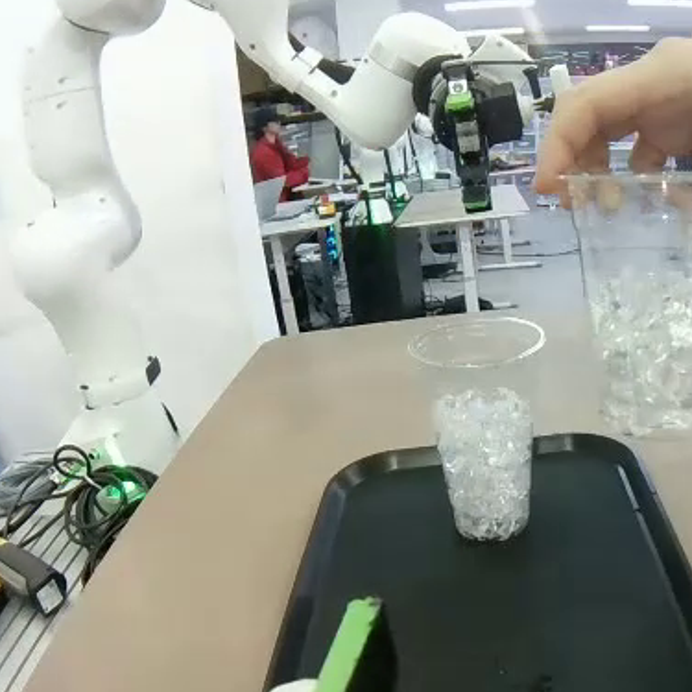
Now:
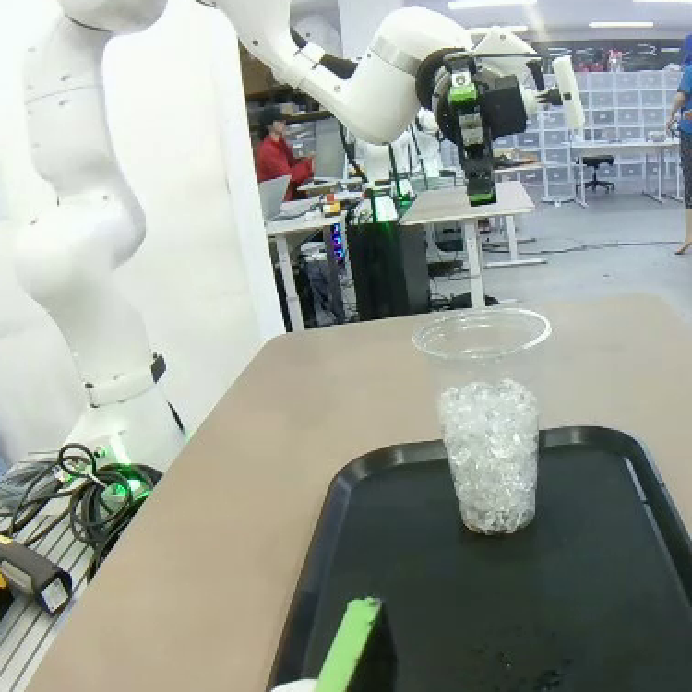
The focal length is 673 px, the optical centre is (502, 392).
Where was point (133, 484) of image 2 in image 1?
[128, 486]
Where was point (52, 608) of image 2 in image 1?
[47, 609]
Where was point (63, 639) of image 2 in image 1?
[58, 641]
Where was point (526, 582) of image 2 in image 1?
[519, 588]
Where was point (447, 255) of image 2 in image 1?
[441, 257]
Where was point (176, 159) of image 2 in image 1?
[172, 160]
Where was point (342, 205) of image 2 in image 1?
[337, 207]
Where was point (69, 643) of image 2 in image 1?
[64, 644]
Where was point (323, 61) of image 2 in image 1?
[320, 66]
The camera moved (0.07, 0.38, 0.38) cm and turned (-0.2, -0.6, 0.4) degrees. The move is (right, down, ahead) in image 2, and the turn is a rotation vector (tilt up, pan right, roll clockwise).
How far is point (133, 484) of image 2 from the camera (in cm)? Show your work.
In image 1: (128, 486)
Lens distortion: too large to triangulate
Depth by eye: about 76.5 cm
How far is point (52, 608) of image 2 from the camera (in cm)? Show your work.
In image 1: (47, 609)
Lens distortion: too large to triangulate
Depth by eye: about 59.1 cm
